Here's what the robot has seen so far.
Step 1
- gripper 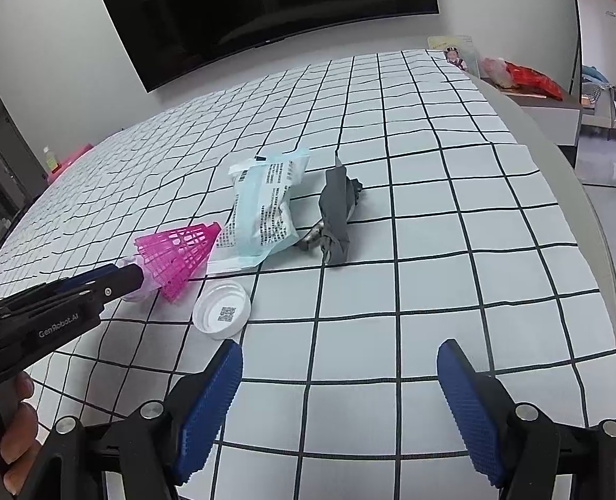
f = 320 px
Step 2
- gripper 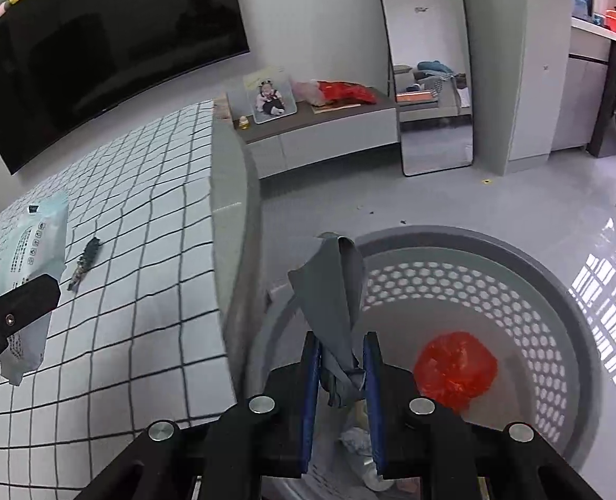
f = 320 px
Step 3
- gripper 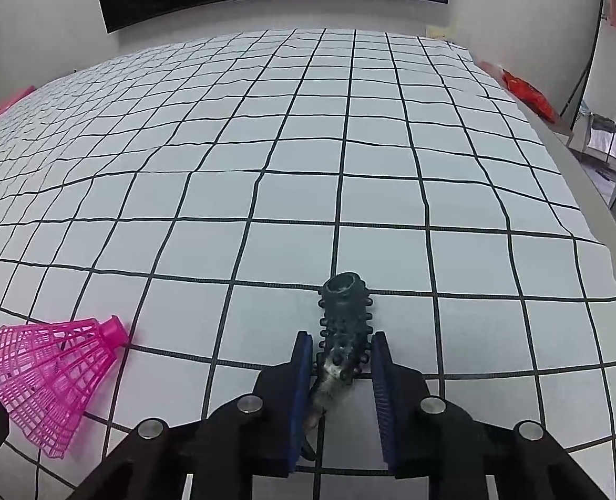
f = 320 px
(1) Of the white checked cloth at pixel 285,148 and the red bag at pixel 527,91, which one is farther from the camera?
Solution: the red bag
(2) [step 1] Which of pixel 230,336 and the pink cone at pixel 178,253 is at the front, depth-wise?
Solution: pixel 230,336
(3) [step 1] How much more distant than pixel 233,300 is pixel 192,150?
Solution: 22.0cm
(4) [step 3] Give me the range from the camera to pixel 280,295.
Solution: 14.2cm
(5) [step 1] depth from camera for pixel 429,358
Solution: 14.5cm
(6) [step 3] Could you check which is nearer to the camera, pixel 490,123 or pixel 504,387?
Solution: pixel 504,387
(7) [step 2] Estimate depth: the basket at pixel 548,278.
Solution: 20.5cm
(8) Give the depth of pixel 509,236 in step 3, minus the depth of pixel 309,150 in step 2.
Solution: -121.1cm
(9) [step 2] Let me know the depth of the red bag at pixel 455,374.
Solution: 28.8cm
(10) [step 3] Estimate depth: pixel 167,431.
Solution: 6.5cm
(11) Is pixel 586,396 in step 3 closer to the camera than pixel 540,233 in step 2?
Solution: yes
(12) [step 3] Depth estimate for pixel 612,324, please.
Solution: 11.2cm
